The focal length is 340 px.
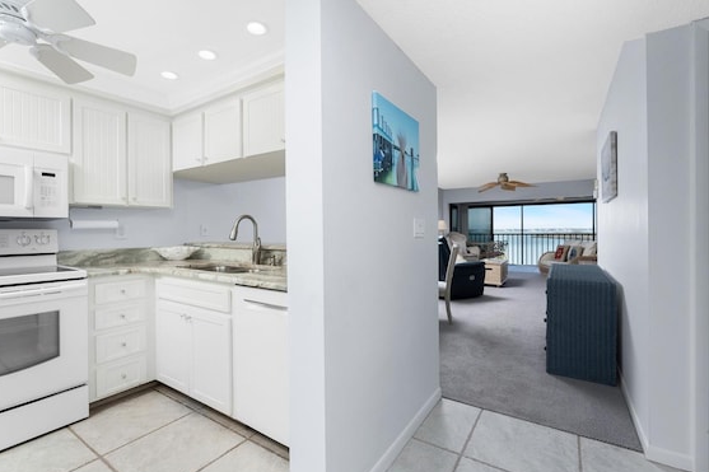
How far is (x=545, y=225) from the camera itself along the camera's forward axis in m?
9.44

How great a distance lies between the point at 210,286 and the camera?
2.03 meters

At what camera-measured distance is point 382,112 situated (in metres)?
1.63

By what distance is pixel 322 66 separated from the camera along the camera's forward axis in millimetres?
1259

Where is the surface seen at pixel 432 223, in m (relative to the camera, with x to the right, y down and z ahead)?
(0.52, -0.09, 2.28)

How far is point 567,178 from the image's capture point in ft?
24.7

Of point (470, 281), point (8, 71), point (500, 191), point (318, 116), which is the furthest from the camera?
point (500, 191)

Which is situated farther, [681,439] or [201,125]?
[201,125]

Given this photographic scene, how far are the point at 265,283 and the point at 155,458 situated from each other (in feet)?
3.51

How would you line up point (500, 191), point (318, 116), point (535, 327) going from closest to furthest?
1. point (318, 116)
2. point (535, 327)
3. point (500, 191)

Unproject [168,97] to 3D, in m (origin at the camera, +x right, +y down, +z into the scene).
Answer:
(-1.62, -1.21, 2.93)

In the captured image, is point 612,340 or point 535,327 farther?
point 535,327

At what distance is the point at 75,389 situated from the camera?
206cm

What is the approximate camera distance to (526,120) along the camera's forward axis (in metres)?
3.42

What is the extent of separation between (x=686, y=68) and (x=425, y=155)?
4.24 feet

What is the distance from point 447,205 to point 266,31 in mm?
8305

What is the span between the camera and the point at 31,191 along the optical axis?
2077 mm

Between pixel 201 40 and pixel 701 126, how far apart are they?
8.84ft

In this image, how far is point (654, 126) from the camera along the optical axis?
1677 mm

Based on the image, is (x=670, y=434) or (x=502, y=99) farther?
(x=502, y=99)

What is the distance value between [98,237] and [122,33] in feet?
5.37

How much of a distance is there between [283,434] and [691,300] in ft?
6.85

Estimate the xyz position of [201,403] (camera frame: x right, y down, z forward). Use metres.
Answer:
(-1.02, 1.11, 2.27)
